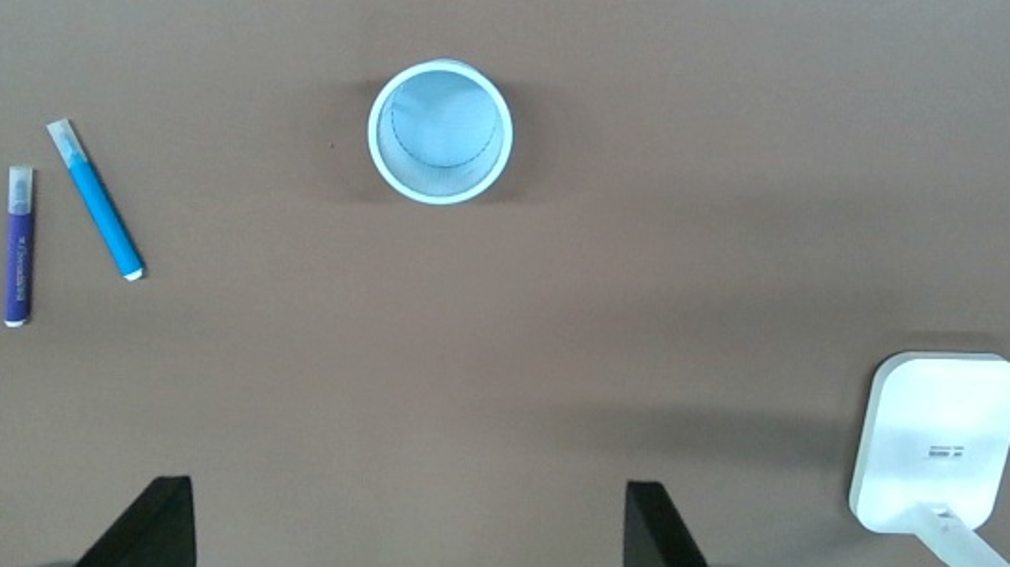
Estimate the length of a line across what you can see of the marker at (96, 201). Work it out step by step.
True size ≈ 13.3 cm
Opposite edges: (56, 122), (136, 278)
Size in pixels = √((136 − 56)² + (278 − 122)²) = 175 px
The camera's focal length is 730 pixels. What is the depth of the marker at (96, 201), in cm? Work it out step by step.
Depth = focal length × true size / size in pixels = 730 × 13.3 / 175 = 55.5 cm
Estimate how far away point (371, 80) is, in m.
0.546
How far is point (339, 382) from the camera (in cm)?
61.2
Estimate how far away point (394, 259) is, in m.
0.583
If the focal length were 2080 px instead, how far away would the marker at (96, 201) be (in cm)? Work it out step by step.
Depth = focal length × true size / size in pixels = 2080 × 13.3 / 175 = 158.1 cm
